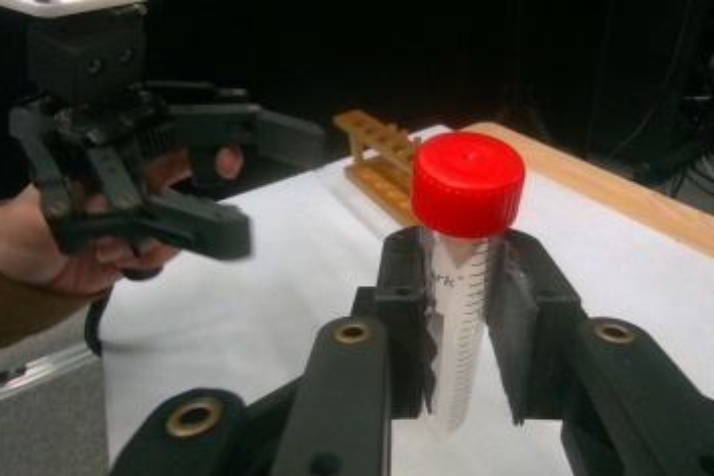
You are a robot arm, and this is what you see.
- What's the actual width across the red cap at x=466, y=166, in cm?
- 1.9 cm
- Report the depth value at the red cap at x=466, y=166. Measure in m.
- 0.077 m
